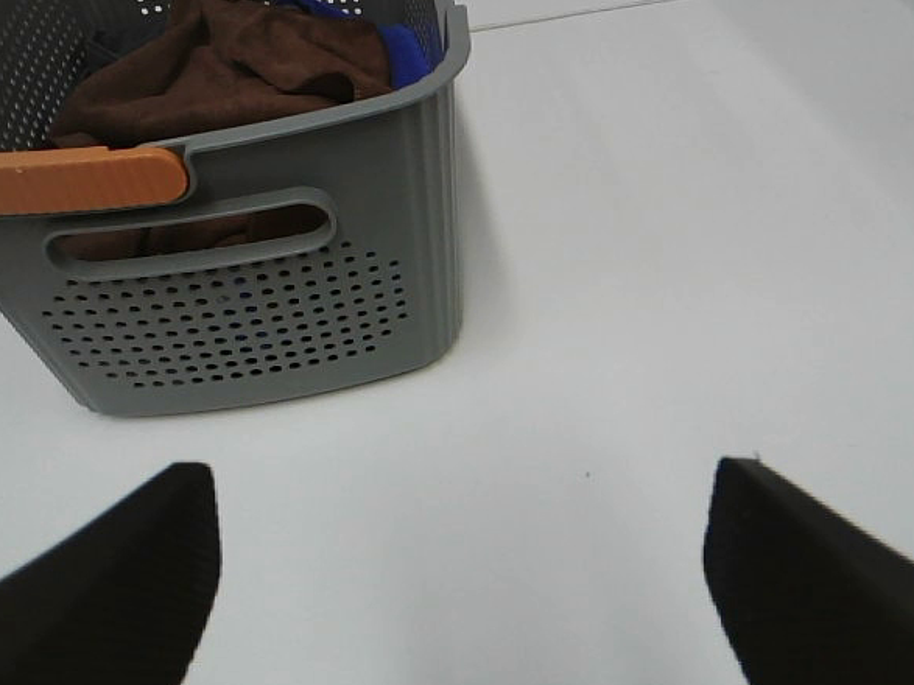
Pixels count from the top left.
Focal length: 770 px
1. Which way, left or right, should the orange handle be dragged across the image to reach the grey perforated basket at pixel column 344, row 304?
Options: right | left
right
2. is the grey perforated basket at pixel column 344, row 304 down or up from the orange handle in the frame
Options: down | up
down
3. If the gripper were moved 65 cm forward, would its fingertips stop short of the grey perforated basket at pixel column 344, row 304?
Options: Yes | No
No
